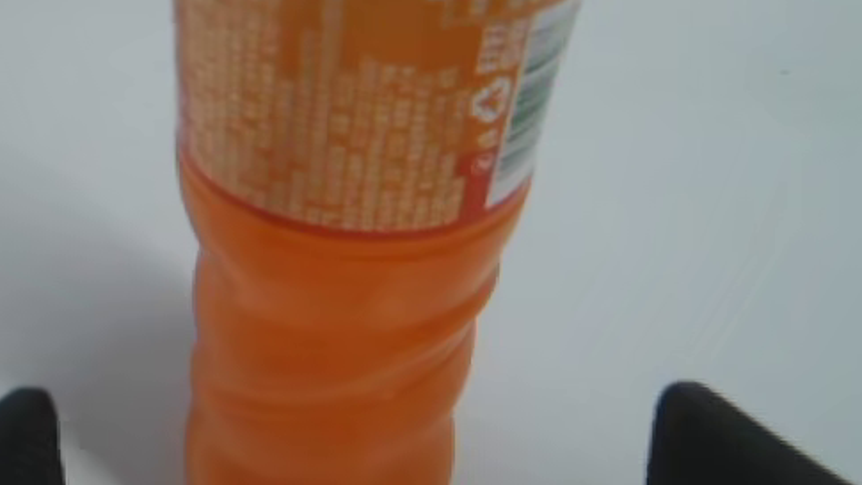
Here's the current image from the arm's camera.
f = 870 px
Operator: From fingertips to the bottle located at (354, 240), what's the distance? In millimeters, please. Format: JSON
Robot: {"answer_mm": 25}
